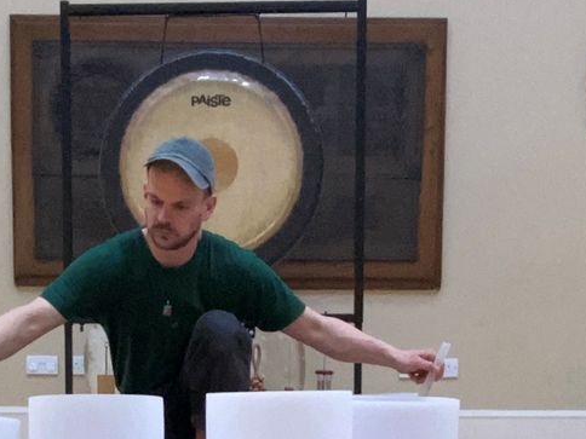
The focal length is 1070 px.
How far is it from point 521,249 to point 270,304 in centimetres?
160

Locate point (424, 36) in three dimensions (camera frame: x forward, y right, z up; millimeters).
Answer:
(3539, 434, 607)

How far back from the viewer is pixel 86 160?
137 inches

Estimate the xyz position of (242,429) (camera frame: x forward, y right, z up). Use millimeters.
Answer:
(1764, -84, -348)

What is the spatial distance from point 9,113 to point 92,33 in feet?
1.27

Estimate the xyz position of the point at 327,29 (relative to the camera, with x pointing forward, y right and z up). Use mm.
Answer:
(3486, 112, 624)

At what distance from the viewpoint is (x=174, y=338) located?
2171 mm

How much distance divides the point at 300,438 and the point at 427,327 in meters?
1.85

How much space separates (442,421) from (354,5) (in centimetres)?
100

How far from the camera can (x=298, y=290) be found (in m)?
3.53

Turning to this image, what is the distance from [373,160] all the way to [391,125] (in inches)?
5.2

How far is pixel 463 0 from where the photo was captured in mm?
3572

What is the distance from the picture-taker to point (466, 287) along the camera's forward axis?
3.58m

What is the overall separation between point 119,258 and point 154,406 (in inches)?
17.3

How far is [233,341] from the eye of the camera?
6.76 feet

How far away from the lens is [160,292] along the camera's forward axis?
2145mm

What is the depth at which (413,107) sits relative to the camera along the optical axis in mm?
3547

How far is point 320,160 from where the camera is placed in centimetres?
253
